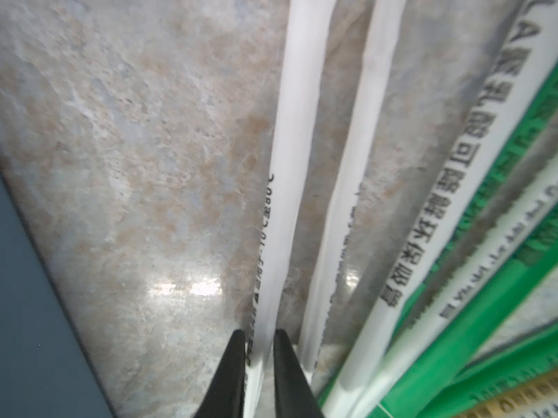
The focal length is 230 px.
**Sideways distance, fingertips to the white straw at [386, 15]? In centimetres, please.**
3.1 centimetres to the right

**What is the projected distance from the fingertips to the white straw at [386, 15] along the approach direction? In centimetres, please.**
1.7 centimetres

**How far should the fingers shift up or down, in the wrist frame, to be in line with the white straw at [386, 15]? In centimetres, please.**
10.3 centimetres up

